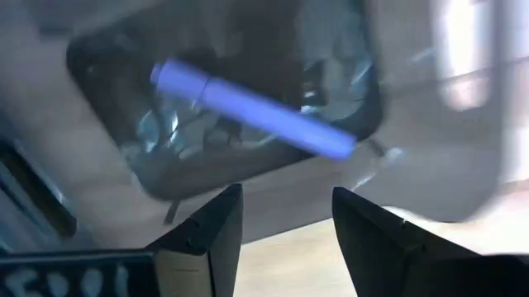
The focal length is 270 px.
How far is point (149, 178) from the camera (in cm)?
18.9
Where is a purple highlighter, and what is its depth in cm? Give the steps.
Pixel: (178, 79)
Edge pixels: (153, 69), (352, 150)
Span in pixels = sqrt((352 - 153)**2 + (150 - 69)**2) = 215 px
True span ~ 13.4 cm
Distance = focal length * true span / span in pixels = 270 * 13.4 / 215 = 16.8 cm
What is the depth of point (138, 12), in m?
0.146
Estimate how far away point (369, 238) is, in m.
0.077
